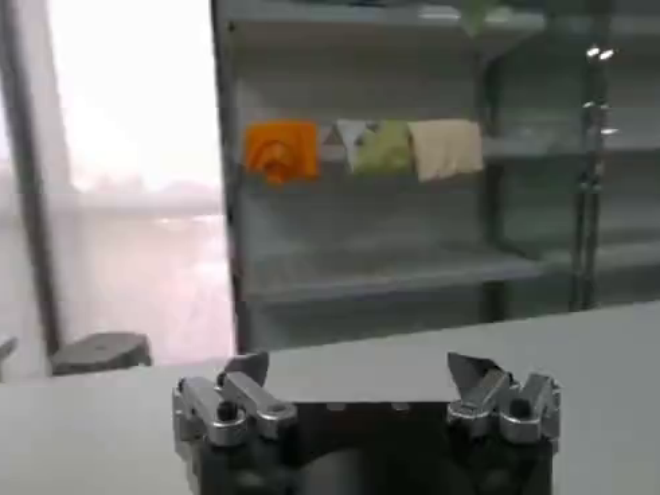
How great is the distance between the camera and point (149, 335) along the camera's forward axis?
5.539ft

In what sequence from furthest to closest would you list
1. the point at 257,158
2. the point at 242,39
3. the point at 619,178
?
the point at 619,178, the point at 242,39, the point at 257,158

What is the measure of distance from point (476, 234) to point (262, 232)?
31.23 inches

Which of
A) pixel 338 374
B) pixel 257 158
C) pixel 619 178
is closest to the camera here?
pixel 338 374

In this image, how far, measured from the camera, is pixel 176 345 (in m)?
1.702

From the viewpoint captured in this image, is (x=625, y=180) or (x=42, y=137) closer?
(x=42, y=137)

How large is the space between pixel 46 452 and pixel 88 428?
0.043 m

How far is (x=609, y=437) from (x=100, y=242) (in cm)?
164.5

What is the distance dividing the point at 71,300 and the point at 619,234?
2.088 m

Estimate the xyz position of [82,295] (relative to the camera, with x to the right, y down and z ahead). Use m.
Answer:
(-0.916, 0.177, 1.638)

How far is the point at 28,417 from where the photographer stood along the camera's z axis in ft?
1.589

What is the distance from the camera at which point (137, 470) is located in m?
0.392

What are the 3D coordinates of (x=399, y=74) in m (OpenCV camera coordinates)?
(0.240, -0.592, 1.523)

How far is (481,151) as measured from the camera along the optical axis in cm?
123.7

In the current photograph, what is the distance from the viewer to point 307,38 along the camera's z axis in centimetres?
125.0

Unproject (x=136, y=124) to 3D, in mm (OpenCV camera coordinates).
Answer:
(-678, -431, 1557)

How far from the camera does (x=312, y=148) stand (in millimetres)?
1120

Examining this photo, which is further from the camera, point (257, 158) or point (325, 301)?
point (325, 301)

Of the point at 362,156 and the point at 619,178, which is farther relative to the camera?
the point at 619,178

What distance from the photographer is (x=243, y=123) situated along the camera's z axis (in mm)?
1446

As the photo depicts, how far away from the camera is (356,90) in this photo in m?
1.503

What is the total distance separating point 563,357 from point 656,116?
1623mm

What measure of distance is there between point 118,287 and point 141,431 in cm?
133.8
